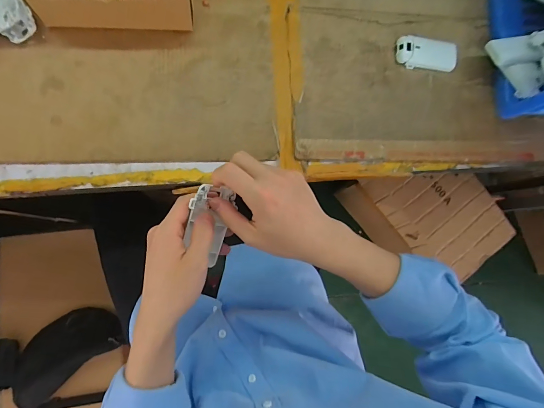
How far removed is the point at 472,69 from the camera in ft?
1.652

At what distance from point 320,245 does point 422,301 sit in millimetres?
130

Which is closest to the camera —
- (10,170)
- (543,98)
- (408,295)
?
(408,295)

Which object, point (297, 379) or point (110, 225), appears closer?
point (297, 379)

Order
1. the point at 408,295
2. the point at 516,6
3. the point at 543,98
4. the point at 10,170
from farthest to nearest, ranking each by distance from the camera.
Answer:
1. the point at 516,6
2. the point at 543,98
3. the point at 10,170
4. the point at 408,295

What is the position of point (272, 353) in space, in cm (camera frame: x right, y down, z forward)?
(-0.1, 21.1, 44.6)

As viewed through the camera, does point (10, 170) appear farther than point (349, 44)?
No

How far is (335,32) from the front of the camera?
47.9 centimetres

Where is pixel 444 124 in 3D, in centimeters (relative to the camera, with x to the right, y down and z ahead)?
(25.3, -11.8, 49.3)

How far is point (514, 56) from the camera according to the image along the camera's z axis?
46.7 cm

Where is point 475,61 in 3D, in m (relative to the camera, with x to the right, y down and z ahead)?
(0.300, -0.212, 0.499)

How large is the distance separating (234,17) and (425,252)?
2.621 ft

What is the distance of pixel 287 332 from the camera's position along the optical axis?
1.484 ft

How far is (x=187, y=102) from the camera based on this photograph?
0.438 m

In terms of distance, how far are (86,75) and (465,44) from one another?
0.567 m

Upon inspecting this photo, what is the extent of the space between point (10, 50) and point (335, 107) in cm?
46.4

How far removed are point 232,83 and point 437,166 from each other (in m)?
0.325

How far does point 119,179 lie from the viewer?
420 millimetres

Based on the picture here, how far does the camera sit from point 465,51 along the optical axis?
50.8 centimetres

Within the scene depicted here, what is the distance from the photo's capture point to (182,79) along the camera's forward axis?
17.39 inches

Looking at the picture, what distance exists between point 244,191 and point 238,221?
0.043 m

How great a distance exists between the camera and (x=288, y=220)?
0.964 ft

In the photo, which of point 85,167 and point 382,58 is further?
point 382,58
